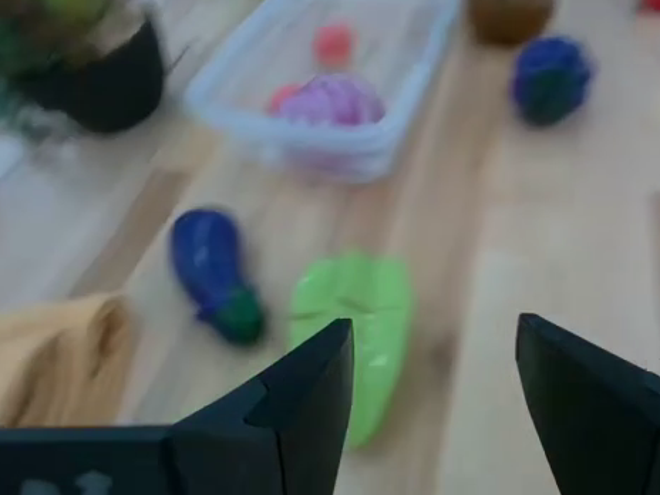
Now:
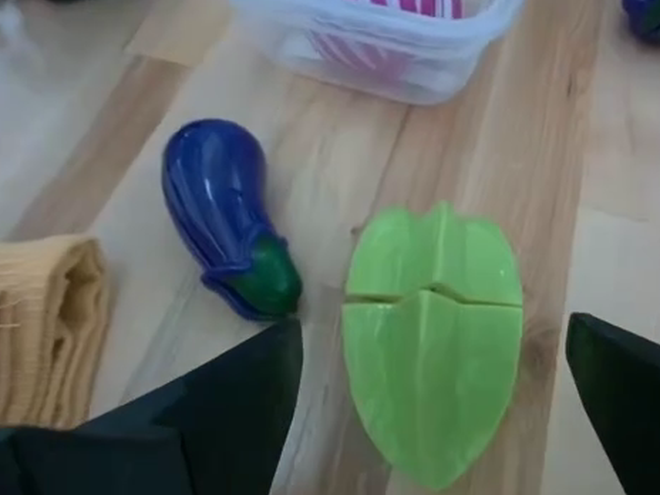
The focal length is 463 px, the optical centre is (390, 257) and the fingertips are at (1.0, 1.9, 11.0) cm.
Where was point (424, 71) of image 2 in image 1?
[357, 161]
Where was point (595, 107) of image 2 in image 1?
[495, 175]
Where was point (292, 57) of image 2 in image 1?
[268, 159]
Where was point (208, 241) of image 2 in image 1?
[201, 291]
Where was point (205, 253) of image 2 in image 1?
[199, 300]
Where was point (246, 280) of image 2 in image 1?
[225, 314]
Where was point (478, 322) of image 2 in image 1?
[374, 321]
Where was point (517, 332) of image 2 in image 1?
[402, 326]
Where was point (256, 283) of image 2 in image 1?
[231, 315]
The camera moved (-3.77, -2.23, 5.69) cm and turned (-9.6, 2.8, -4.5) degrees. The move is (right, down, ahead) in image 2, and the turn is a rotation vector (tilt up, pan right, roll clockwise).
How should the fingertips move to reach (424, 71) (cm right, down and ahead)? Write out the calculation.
Same point in image 1: (357, 161)
Lens distortion: small
With the camera's turn undone = (357, 161) rotated by (9.6, -2.8, 4.5) degrees = (343, 72)
Disparity in x = 343 − 424 = -81 px
Pixels from centre = 343 − 390 = -47 px
Depth = (focal length × move right − pixels from centre × move ahead) ÷ disparity = (463 × (-3.77) − (-47) × 5.69) ÷ (-81) = (-1745.51 − (-267.43)) ÷ (-81) = -1478.08 ÷ (-81) = 18.2 cm
Right of the camera = (x − centre x) × depth ÷ focal length = (424 − 390) × 18.2 ÷ 463 = 1.3 cm
Down from the camera = (y − centre y) × depth ÷ focal length = (71 − 257) × 18.2 ÷ 463 = -7.3 cm
Offset = (right, down, depth) − fingertips = (1.3, -7.3, 18.2) − (1.0, 1.9, 11.0) = (0.3, -9.2, 7.2) cm
Is that point where the fingertips would close? no
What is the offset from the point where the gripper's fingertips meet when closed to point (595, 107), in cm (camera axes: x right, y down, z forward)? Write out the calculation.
Same point in image 1: (495, 175)
Lens distortion: small
With the camera's turn undone = (495, 175) rotated by (9.6, -2.8, 4.5) degrees = (485, 101)
Disparity in x = 485 − 595 = -110 px
Pixels from centre = 485 − 390 = 95 px
Depth = (focal length × move right − pixels from centre × move ahead) ÷ disparity = (463 × (-3.77) − 95 × 5.69) ÷ (-110) = (-1745.51 − 540.55) ÷ (-110) = -2286.06 ÷ (-110) = 20.8 cm
Right of the camera = (x − centre x) × depth ÷ focal length = (595 − 390) × 20.8 ÷ 463 = 9.2 cm
Down from the camera = (y − centre y) × depth ÷ focal length = (107 − 257) × 20.8 ÷ 463 = -6.7 cm
Offset = (right, down, depth) − fingertips = (9.2, -6.7, 20.8) − (1.0, 1.9, 11.0) = (8.2, -8.6, 9.8) cm
Is that point where the fingertips would close? no
